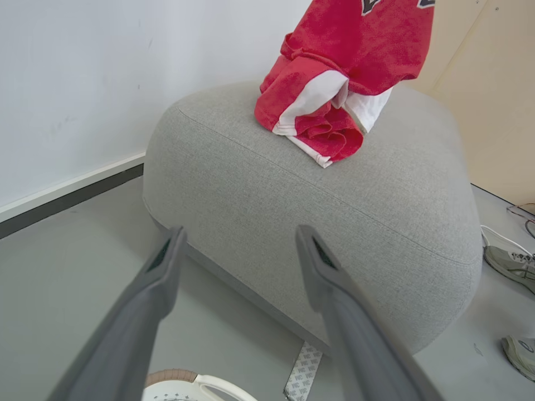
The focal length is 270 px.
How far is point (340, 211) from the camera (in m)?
0.360
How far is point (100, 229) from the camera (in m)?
0.630
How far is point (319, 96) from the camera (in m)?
0.360
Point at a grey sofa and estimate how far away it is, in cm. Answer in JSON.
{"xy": [323, 205], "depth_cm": 36.6}
